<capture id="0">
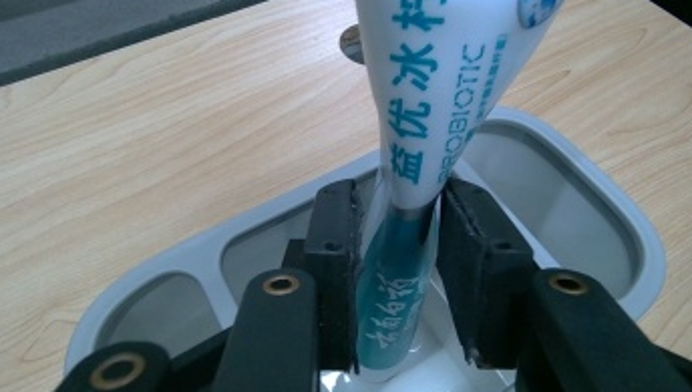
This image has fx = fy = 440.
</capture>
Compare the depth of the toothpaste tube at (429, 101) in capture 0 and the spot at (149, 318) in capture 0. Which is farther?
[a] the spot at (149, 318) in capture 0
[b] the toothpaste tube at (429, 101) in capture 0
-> [a]
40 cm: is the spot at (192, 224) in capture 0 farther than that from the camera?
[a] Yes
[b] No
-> [b]
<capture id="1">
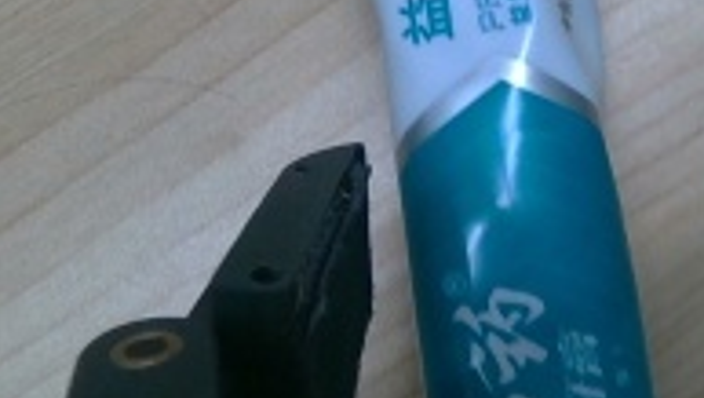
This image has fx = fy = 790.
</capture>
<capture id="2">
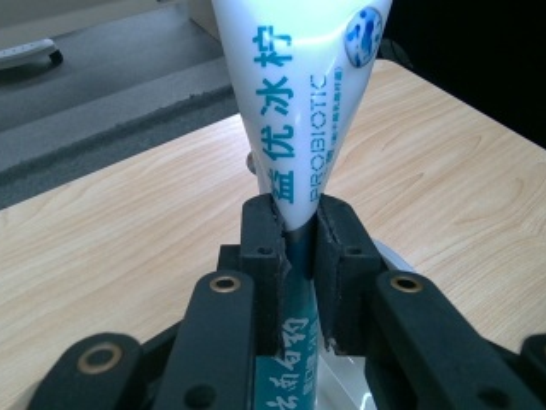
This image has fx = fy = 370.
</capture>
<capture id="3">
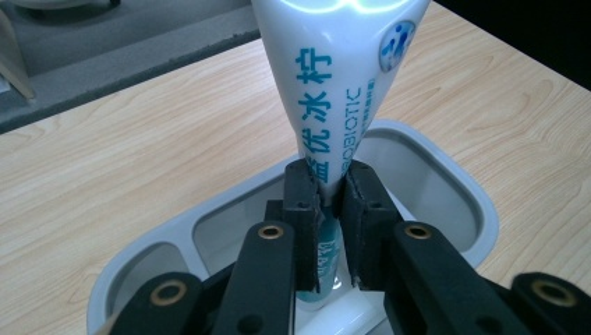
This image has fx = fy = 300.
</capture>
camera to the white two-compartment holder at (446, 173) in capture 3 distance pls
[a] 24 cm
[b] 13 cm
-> [b]
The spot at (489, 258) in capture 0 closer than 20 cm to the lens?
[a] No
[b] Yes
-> [b]
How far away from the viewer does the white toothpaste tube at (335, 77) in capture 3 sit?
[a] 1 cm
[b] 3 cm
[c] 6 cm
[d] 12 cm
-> [c]
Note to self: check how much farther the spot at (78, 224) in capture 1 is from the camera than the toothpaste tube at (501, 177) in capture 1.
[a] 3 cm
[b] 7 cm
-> [a]
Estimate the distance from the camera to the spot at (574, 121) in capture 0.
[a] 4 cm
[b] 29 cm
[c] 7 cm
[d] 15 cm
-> [b]
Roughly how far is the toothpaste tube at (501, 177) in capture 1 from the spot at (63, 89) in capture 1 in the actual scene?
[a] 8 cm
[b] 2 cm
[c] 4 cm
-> [a]
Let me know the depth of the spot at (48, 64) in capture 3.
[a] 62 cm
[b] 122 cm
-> [b]
